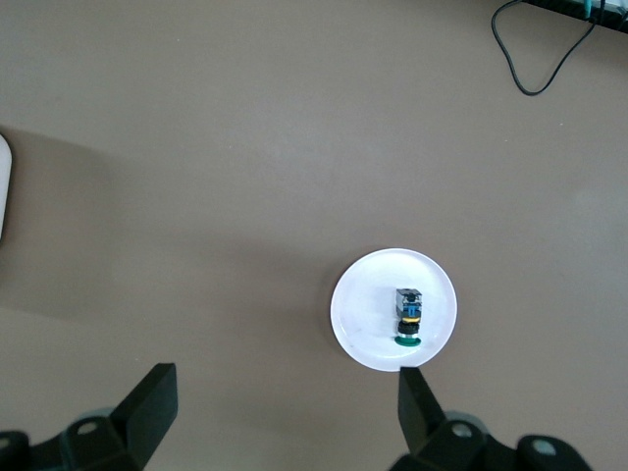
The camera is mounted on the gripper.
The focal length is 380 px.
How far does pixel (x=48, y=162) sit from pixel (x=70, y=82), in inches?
5 in

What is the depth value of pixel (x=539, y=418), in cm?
60 cm

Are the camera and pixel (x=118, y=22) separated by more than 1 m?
no

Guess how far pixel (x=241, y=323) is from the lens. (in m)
0.57 m

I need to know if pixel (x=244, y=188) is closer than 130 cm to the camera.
yes

